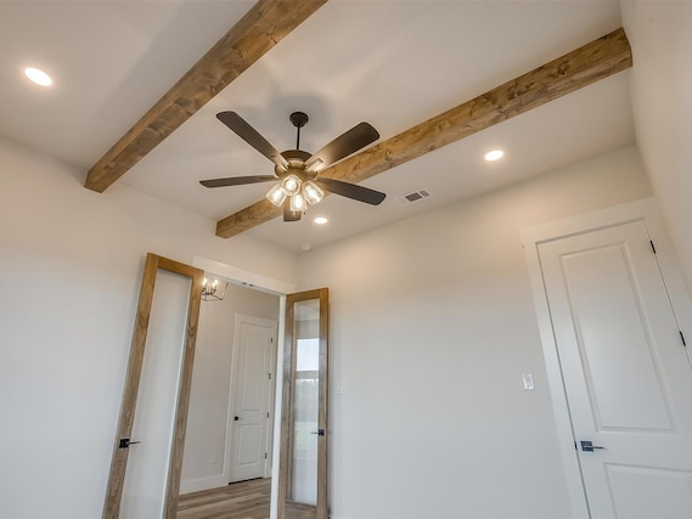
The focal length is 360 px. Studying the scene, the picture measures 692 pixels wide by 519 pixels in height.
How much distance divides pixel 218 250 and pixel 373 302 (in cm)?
179

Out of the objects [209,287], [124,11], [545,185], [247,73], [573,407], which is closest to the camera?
[124,11]

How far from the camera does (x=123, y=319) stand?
117 inches

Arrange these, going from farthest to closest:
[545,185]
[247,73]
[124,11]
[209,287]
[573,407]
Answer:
[209,287] > [545,185] > [573,407] > [247,73] > [124,11]

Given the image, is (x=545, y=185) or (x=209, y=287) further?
(x=209, y=287)

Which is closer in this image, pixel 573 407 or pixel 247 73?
pixel 247 73

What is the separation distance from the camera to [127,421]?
272 centimetres

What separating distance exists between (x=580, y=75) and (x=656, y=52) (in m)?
0.48

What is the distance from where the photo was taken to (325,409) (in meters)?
3.86

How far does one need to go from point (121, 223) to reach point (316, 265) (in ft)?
7.40

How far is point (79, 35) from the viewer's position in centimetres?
190

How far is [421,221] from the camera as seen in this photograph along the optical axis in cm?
388

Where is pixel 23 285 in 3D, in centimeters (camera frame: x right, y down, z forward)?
(-229, 18, 250)

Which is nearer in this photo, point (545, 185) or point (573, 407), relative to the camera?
point (573, 407)

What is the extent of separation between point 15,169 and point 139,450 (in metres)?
2.35

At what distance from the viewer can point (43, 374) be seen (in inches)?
97.6

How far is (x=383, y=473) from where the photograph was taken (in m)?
3.42

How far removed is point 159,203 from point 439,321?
9.62 feet

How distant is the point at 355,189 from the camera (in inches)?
91.5

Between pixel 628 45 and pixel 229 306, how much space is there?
566 centimetres

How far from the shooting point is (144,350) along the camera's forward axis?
2978mm

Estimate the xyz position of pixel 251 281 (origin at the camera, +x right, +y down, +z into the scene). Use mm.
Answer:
(-1103, 253, 4156)

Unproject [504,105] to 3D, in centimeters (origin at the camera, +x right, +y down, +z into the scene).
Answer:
(97, -95, 226)
